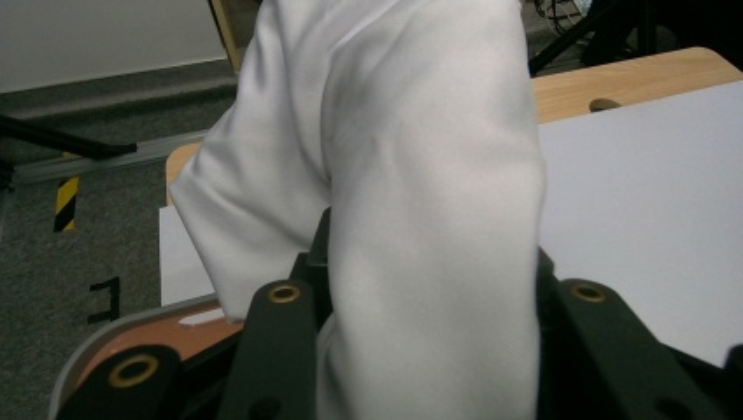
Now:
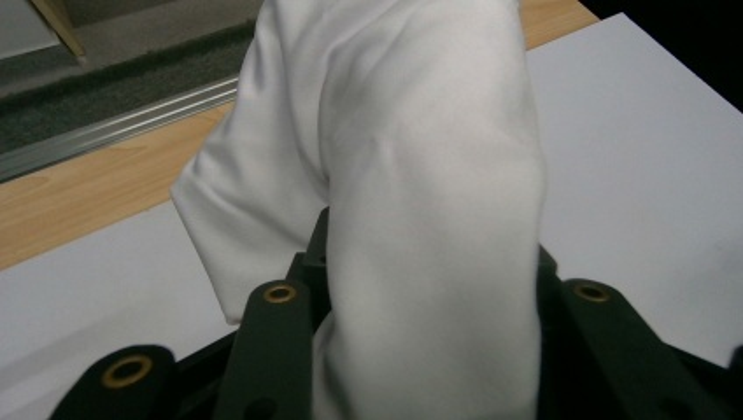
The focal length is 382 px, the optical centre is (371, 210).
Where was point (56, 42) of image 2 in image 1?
[225, 57]
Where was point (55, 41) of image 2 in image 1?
[224, 56]
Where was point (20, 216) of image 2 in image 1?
hidden
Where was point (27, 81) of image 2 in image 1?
[195, 84]
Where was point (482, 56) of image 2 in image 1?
moved
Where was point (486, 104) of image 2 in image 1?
moved
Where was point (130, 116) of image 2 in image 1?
hidden
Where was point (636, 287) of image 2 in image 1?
out of view
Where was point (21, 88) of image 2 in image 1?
[190, 89]
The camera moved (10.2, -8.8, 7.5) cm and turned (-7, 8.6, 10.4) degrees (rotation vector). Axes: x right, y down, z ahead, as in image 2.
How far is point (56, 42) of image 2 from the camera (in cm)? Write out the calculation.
Same point in image 1: (225, 57)
Lens distortion: small
With the camera's turn undone = (225, 57) rotated by (7, -8.6, -10.4) degrees = (109, 24)
Disparity in x = 109 - 56 = 53 px
Pixels from centre = 109 - 371 = -262 px
Depth = (focal length × move right - pixels from centre × move ahead) / disparity = (382 × 10.2 - (-262) × 7.5) / 53 = (3896.4 - (-1965)) / 53 = 5861.4 / 53 = 110.6 cm
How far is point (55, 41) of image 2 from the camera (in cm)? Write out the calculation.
Same point in image 1: (224, 56)
Lens distortion: small
With the camera's turn undone = (224, 56) rotated by (7, -8.6, -10.4) degrees = (108, 23)
Disparity in x = 108 - 55 = 53 px
Pixels from centre = 108 - 371 = -263 px
Depth = (focal length × move right - pixels from centre × move ahead) / disparity = (382 × 10.2 - (-263) × 7.5) / 53 = (3896.4 - (-1972.5)) / 53 = 5868.9 / 53 = 110.7 cm
